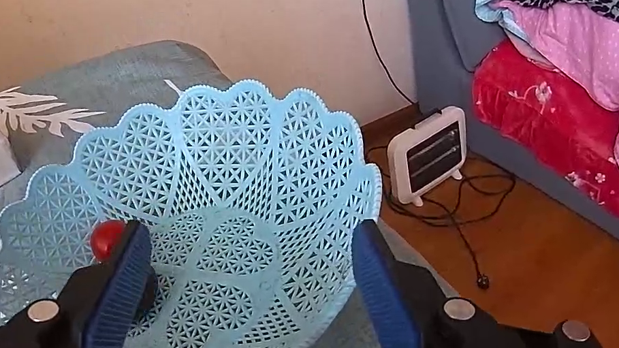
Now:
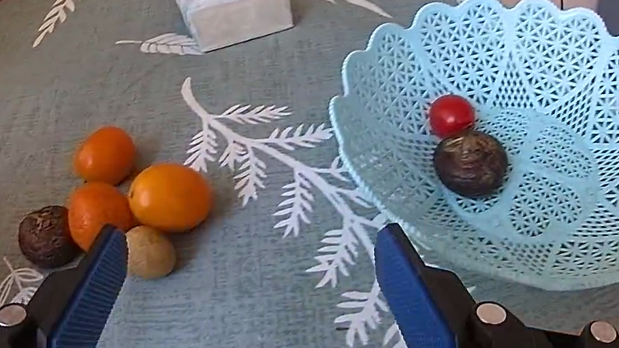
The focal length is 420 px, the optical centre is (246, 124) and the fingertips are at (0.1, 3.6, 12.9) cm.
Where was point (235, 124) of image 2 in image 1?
out of view
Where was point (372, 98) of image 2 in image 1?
[33, 243]
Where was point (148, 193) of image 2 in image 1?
out of view
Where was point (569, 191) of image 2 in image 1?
[237, 292]
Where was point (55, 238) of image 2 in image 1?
out of view
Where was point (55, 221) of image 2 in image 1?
out of view
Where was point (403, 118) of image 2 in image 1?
[71, 253]
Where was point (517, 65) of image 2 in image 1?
[191, 164]
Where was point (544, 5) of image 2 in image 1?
[204, 92]
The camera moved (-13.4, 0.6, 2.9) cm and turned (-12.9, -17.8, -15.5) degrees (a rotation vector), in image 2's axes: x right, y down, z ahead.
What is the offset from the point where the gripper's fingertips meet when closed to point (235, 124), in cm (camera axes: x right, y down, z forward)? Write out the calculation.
Match in image 1: out of view, so can't triangulate
Depth by eye ≈ 28.4 cm
Right of the camera = (x - centre x) × depth / focal length = (235 - 246) × 28.4 / 420 = -0.7 cm
Down from the camera = (y - centre y) × depth / focal length = (124 - 124) × 28.4 / 420 = 0.0 cm
Offset = (right, down, depth) - fingertips = (-0.7, 0.0, 28.4) - (0.1, 3.6, 12.9) = (-0.8, -3.6, 15.5) cm
Would the fingertips close on that exact spot? no
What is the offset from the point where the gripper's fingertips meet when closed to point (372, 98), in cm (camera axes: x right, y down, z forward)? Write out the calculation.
Match in image 1: (33, 243)
Lens distortion: too large to triangulate
Depth by eye ≈ 23.6 cm
Right of the camera ≈ 7.3 cm
Down from the camera ≈ -1.5 cm
Offset = (right, down, depth) - fingertips = (7.3, -1.5, 23.6) - (0.1, 3.6, 12.9) = (7.2, -5.1, 10.7) cm
Would the fingertips close on that exact spot? no
